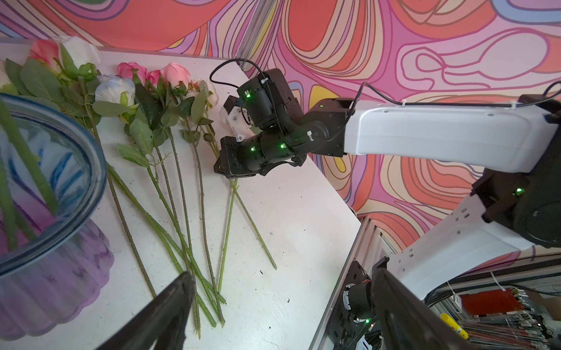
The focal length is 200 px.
Which is nearer to us in this shot, the vase or the point at x=200, y=177?
the vase
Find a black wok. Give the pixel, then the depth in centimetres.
No black wok in view, so I can't say.
